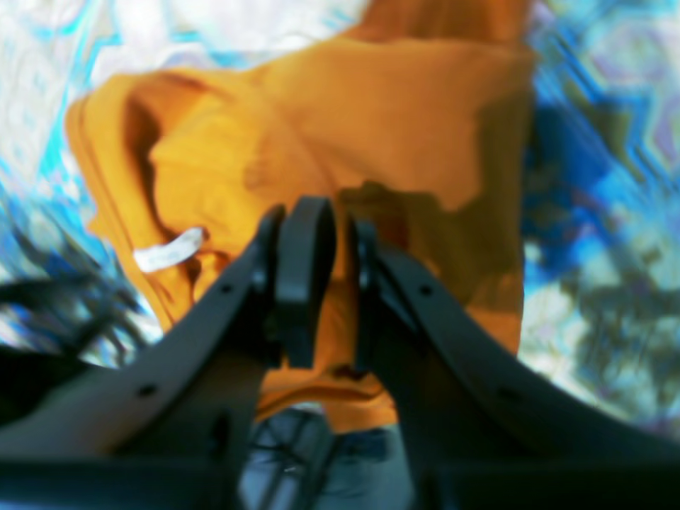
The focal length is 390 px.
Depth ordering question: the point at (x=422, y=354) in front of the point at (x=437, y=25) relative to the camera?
yes

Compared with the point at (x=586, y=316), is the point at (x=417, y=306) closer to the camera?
yes

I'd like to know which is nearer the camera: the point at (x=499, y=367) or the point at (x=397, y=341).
Of the point at (x=499, y=367) and the point at (x=397, y=341), the camera is closer to the point at (x=499, y=367).

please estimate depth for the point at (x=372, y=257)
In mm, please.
The range from the camera to the point at (x=372, y=257) is 95 mm.

